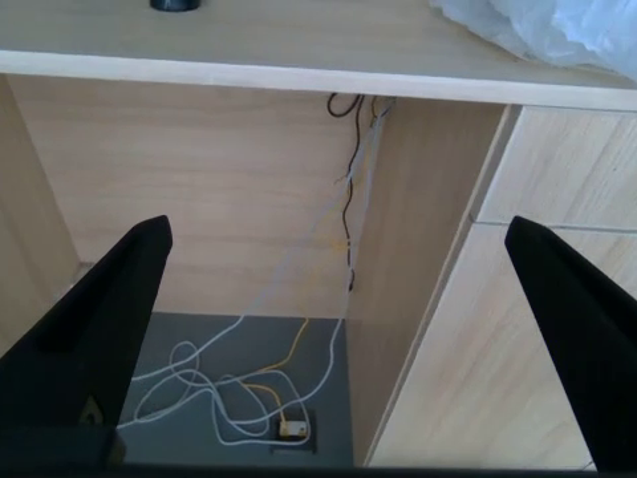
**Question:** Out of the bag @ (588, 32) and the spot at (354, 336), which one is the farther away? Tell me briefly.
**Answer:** The spot at (354, 336) is the more distant one.

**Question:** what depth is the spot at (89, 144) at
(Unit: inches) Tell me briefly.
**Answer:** Maybe 36.5 inches.

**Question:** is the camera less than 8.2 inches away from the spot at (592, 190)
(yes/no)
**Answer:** No

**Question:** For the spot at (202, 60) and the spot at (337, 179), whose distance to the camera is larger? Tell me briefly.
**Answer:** The farther one is the spot at (337, 179).

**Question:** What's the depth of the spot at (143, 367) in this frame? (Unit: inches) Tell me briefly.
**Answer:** 46.5 inches from the camera.

